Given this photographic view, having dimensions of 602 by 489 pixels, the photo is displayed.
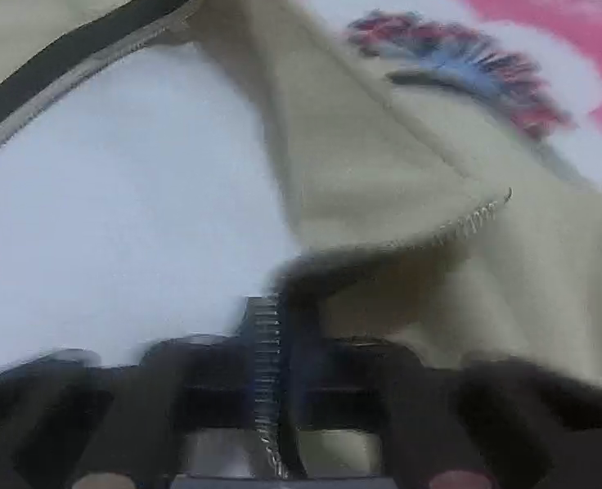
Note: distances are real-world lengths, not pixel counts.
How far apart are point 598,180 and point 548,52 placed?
11.7cm

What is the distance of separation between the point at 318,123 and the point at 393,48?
13.2cm

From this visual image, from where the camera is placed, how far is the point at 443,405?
0.077 meters

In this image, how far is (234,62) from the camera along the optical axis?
238 millimetres

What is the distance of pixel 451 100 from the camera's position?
20.2 cm

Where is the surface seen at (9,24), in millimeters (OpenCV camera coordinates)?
(-116, -84, 212)

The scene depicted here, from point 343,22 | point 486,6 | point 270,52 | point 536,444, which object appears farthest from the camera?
point 486,6

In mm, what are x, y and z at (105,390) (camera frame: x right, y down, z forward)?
(-27, 21, 83)

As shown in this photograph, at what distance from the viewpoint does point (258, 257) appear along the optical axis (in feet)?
0.591

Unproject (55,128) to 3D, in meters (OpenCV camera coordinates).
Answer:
(-0.081, -0.037, 0.190)

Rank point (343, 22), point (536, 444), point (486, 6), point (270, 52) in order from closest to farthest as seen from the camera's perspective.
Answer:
point (536, 444) → point (270, 52) → point (343, 22) → point (486, 6)

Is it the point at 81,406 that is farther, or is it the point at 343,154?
the point at 343,154

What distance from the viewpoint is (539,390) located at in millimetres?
79

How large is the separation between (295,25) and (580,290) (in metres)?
0.125

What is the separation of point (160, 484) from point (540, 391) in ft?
0.166

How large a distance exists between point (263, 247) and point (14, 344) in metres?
0.079

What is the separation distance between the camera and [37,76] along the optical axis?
0.203m

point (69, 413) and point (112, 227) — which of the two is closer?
point (69, 413)

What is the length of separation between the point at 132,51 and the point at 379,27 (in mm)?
138

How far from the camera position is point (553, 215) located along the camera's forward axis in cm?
18.6

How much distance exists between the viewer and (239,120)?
22.2 centimetres

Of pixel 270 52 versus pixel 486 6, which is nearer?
pixel 270 52

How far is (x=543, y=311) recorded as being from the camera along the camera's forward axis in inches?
6.54
